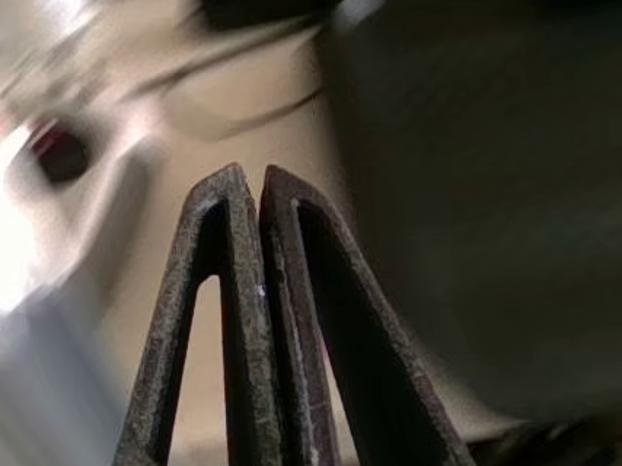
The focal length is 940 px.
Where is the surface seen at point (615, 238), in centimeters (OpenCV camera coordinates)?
(12.8, 0.2, 42.6)

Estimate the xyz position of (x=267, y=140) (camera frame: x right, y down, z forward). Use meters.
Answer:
(-0.025, -0.050, 0.508)

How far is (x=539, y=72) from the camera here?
498 mm

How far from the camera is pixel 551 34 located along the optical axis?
513 millimetres

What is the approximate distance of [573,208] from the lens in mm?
440

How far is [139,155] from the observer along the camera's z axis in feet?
1.46

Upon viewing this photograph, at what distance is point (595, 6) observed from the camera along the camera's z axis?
0.52 metres

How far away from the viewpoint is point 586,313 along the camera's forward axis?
15.91 inches

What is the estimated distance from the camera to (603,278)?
1.357 feet

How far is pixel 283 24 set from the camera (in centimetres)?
56.7

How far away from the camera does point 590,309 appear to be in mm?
405
